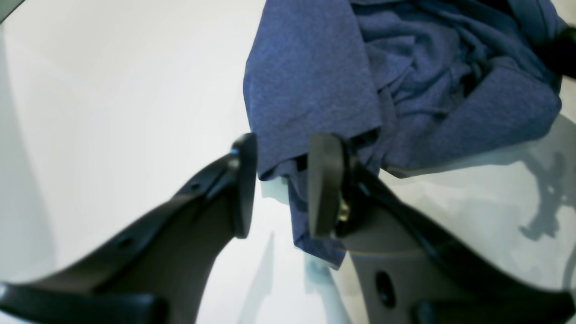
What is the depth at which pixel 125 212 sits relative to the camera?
0.729ft

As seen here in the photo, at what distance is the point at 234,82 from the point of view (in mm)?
252

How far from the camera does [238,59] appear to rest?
0.849 ft

